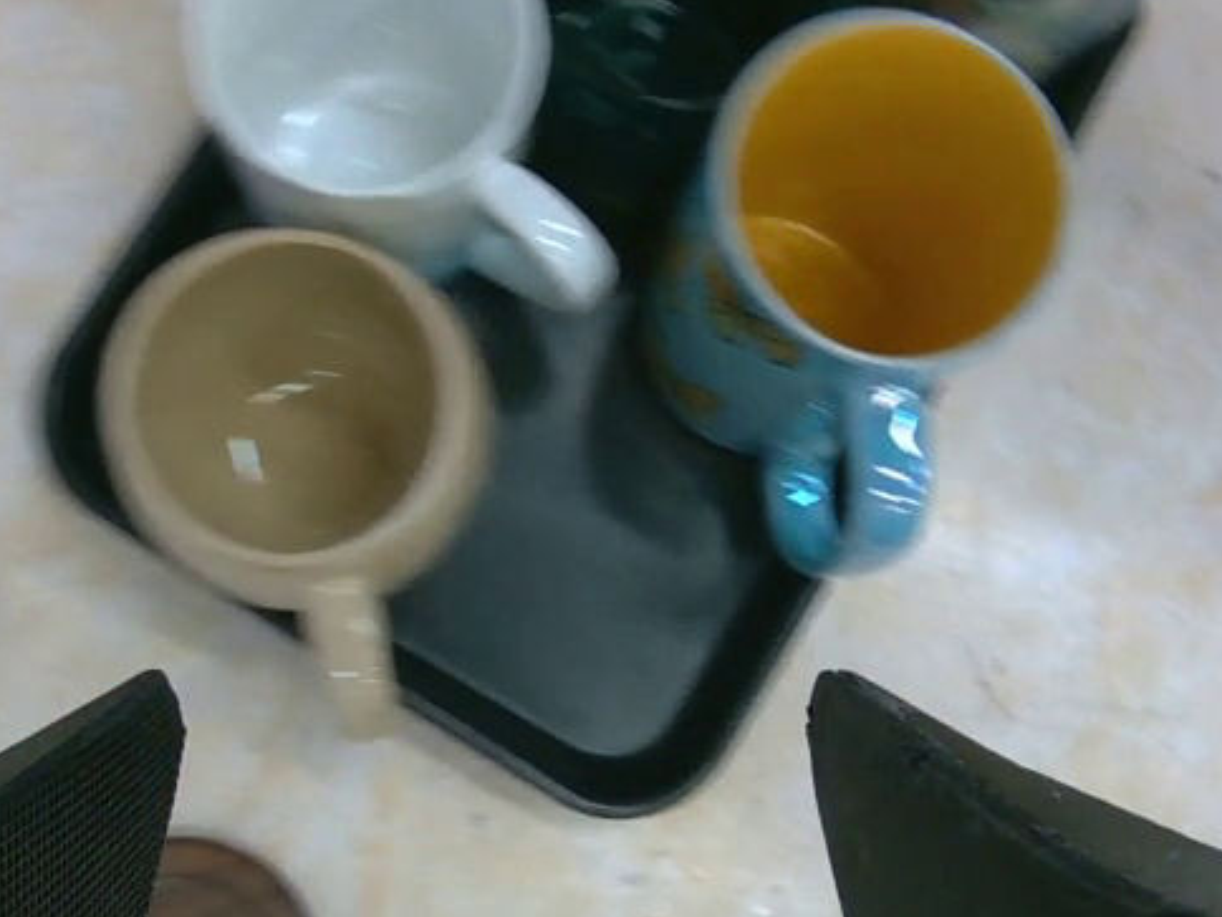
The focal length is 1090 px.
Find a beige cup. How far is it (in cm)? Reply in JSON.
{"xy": [299, 415], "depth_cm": 34.9}
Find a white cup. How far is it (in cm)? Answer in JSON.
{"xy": [367, 56], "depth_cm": 31.8}
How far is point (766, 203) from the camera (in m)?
0.342
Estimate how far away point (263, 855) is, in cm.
34.5
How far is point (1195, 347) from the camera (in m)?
0.371
